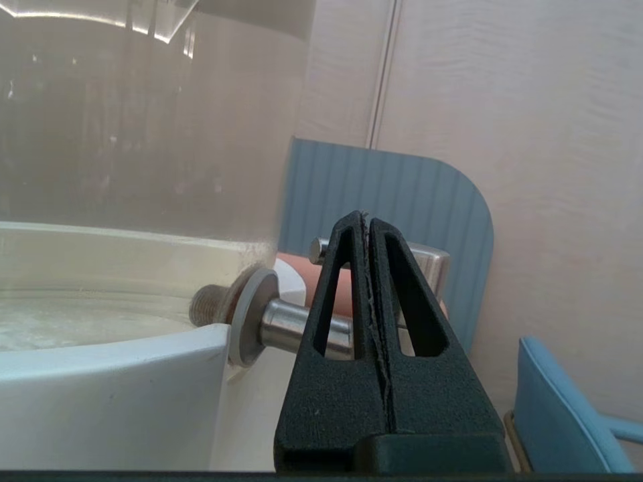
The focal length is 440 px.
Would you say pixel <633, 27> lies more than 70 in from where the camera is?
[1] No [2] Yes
[1] No
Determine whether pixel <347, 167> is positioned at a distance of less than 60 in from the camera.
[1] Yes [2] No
[1] Yes
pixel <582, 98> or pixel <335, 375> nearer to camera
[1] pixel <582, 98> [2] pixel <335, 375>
[2] pixel <335, 375>
